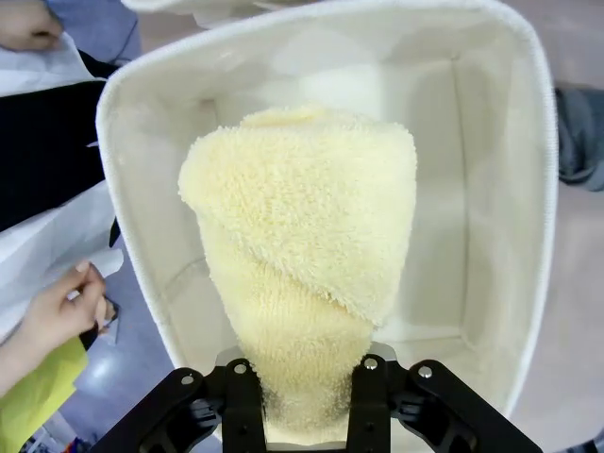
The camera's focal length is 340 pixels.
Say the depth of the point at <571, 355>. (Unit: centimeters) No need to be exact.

About 30 cm.

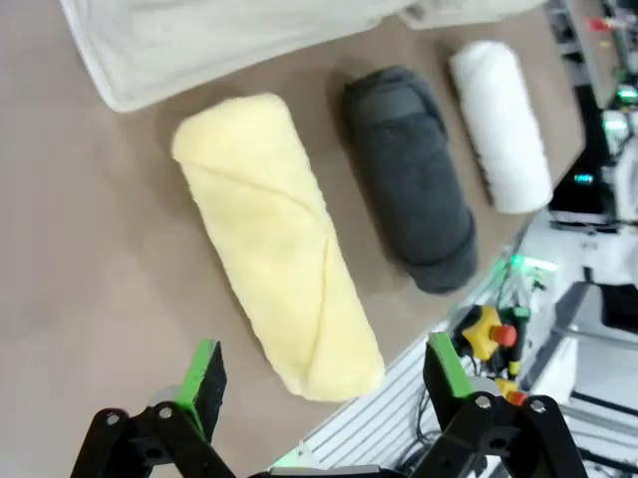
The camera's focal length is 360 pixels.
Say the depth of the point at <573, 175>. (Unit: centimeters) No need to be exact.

About 227 cm.

